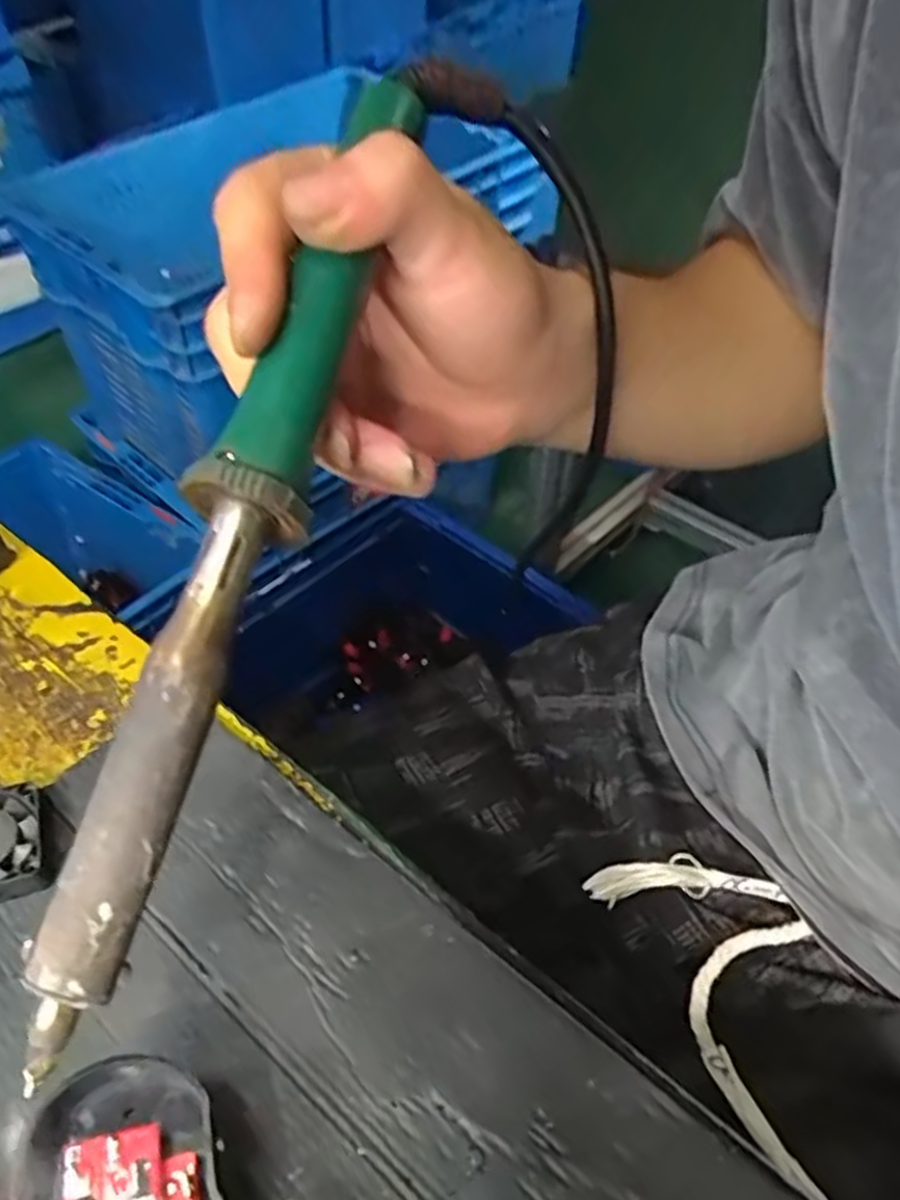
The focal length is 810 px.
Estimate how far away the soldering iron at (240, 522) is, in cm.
19.5
